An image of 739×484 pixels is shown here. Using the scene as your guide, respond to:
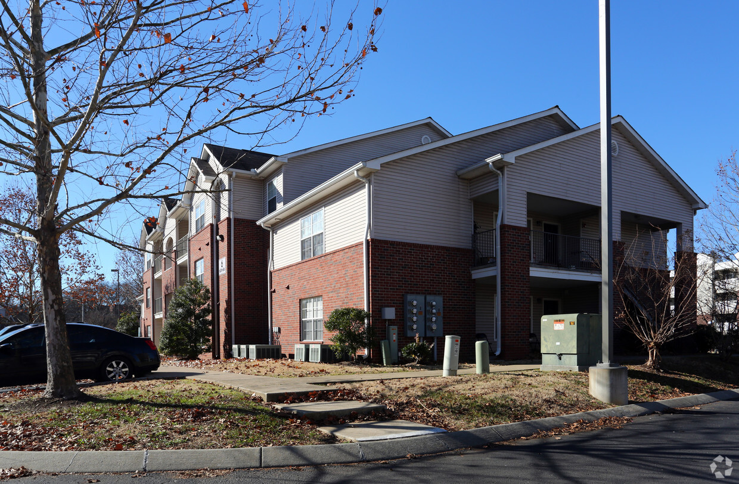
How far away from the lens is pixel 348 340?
15664 millimetres

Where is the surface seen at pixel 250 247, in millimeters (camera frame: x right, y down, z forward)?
(-5006, 213, 23641)

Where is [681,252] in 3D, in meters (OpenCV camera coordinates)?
(11.40, 0.38, 20.52)

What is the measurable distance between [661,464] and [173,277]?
1214 inches

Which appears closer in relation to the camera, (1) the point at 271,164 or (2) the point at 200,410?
(2) the point at 200,410

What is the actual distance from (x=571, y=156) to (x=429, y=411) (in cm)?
1347

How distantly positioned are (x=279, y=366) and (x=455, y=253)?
652cm

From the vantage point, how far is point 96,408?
8.50 metres

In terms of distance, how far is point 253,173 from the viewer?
924 inches

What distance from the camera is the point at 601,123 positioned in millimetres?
10664

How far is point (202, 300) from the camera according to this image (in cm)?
2406

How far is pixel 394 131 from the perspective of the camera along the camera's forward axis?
2461 cm

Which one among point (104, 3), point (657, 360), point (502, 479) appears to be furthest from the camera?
point (657, 360)

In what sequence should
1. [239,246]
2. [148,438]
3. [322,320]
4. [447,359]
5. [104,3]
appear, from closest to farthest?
[148,438] → [104,3] → [447,359] → [322,320] → [239,246]

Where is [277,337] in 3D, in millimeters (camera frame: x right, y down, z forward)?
(-3636, 3777, 22172)

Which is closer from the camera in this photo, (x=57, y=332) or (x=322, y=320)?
(x=57, y=332)

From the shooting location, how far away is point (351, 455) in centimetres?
672

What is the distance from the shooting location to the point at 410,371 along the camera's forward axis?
13961mm

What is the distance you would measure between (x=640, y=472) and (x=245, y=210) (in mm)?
19949

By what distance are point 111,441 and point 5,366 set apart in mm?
6709

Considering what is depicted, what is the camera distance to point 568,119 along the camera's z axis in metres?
22.0

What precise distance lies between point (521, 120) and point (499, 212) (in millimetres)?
5094

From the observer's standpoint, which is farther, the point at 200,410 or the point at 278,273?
the point at 278,273
